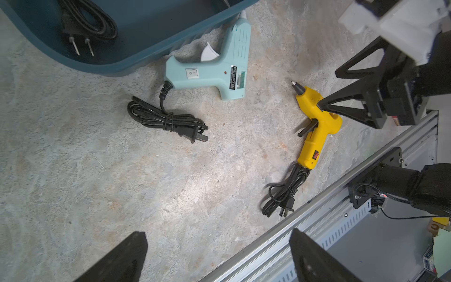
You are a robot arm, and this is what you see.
what in-plane offset gets the end effector aligned with the pale teal glue gun located at x=220, y=70 in the wrist cam view
Answer in cm. Return JSON. Positive means right and up. -> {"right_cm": 0.1, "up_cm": 7.9}
How far must the jaws travel forward to reach the level of the pale teal glue gun located at x=220, y=70 (cm)? Return JSON. -> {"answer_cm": 16.5}
